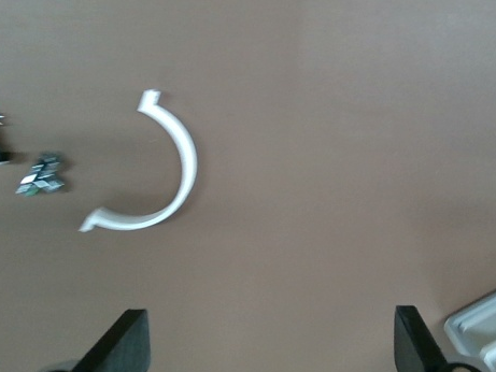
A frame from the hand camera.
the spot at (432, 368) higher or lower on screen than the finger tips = lower
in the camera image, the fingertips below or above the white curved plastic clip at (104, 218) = below
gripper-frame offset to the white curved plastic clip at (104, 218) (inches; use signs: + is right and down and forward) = (-9.4, 1.8, 14.1)
